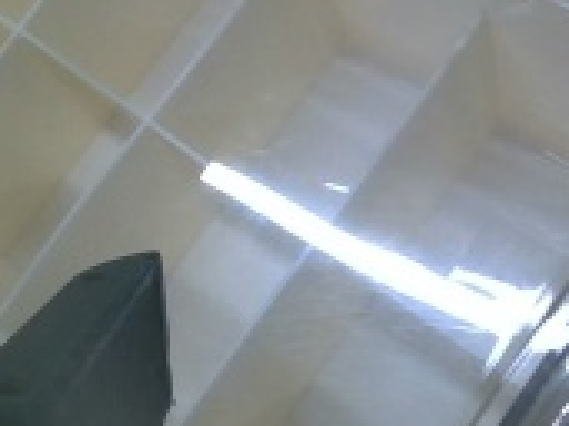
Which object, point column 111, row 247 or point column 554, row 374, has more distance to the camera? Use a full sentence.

As for point column 111, row 247 and point column 554, row 374, the farther away is point column 111, row 247.

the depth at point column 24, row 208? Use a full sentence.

From where the picture was taken, point column 24, row 208 is about 23.9 cm away.

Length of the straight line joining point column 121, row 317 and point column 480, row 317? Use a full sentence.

Point column 121, row 317 and point column 480, row 317 are 12.3 cm apart.

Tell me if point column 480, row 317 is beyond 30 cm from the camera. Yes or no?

no

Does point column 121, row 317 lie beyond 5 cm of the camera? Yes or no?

yes

